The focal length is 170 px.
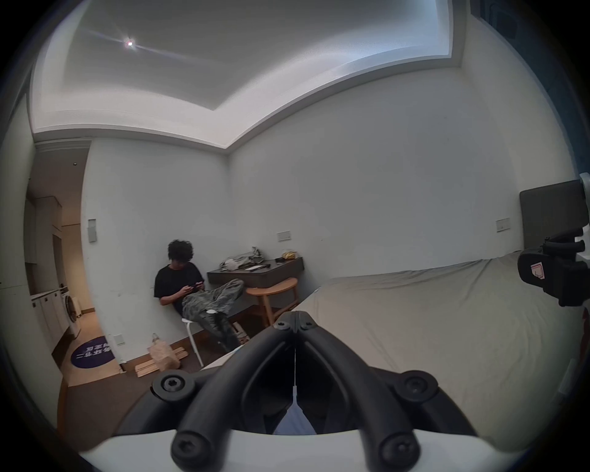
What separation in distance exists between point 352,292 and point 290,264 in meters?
0.663

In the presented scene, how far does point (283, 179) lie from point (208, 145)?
1183 mm

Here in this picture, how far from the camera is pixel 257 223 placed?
2110 millimetres

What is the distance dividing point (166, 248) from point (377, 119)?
2.411 m

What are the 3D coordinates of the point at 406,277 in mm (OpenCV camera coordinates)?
(865, 315, 1156)

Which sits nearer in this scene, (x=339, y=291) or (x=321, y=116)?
(x=339, y=291)

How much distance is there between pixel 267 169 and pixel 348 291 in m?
1.582

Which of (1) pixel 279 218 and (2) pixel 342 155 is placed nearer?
(2) pixel 342 155

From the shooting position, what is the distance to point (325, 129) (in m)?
1.513

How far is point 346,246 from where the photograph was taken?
1.555 m

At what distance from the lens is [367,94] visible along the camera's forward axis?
1227 mm

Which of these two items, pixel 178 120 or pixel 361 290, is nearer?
pixel 361 290

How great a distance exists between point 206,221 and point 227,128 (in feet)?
4.528

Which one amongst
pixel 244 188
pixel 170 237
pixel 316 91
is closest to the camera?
pixel 316 91

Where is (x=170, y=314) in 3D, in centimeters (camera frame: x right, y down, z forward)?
(-128.0, 79.3, 137.1)

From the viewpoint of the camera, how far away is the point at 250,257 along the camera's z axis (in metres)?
1.822

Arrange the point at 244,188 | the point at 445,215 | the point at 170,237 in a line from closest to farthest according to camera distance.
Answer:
the point at 445,215 → the point at 170,237 → the point at 244,188

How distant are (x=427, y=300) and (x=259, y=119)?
238.0 centimetres

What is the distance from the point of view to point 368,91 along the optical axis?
1.210m

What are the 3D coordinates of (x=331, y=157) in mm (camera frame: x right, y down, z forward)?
(344, -758, 1530)

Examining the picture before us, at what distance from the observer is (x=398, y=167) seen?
4.017 feet

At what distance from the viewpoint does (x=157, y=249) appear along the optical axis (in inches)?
55.59

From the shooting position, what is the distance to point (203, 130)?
190.2cm
